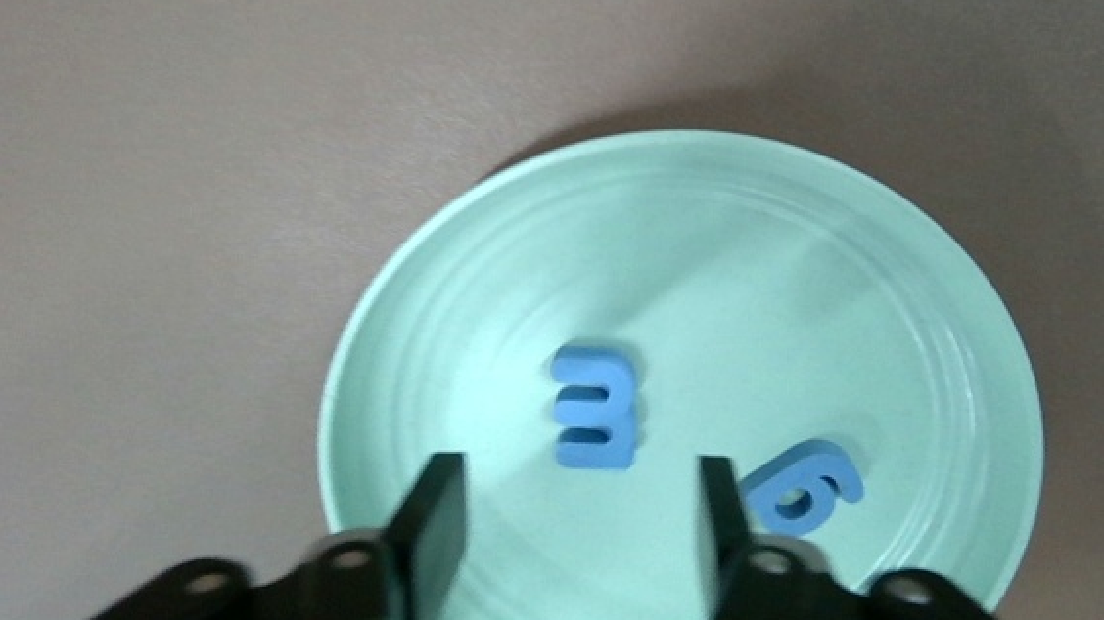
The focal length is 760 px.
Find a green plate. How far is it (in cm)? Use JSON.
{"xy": [785, 302], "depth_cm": 21.7}
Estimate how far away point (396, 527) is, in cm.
12.7
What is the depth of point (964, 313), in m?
0.201
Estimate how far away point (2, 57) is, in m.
0.213
